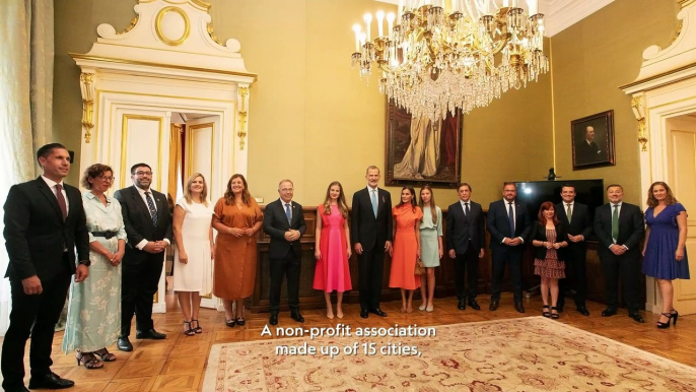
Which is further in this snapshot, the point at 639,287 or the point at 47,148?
the point at 639,287

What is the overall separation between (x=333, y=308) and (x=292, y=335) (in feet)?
3.59

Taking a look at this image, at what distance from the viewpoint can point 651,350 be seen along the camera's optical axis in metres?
2.93

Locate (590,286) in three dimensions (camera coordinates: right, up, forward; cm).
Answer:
(309, -116, 474)

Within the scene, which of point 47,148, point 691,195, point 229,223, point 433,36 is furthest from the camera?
point 691,195

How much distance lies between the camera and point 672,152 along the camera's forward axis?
4145mm

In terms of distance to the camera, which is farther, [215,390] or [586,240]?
[586,240]

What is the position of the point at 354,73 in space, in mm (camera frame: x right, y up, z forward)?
(85, 1575, 4797)

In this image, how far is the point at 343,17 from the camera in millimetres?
4758

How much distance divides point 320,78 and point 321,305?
2748mm

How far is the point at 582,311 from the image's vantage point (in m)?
4.07

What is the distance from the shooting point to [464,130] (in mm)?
5277

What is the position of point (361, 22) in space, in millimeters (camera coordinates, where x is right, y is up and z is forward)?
(177, 2234, 4809)

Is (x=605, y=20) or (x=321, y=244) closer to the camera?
(x=321, y=244)

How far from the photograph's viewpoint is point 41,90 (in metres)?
3.36

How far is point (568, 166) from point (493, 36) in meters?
3.26

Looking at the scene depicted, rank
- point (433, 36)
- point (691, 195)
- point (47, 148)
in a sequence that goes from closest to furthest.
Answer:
point (47, 148) < point (433, 36) < point (691, 195)

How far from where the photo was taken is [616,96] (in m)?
4.61

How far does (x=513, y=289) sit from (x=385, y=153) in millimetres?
2229

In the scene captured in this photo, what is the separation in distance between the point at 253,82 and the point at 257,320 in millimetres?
2625

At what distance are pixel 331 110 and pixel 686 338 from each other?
13.7 feet

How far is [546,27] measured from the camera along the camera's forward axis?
5520mm

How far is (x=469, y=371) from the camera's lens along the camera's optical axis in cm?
248
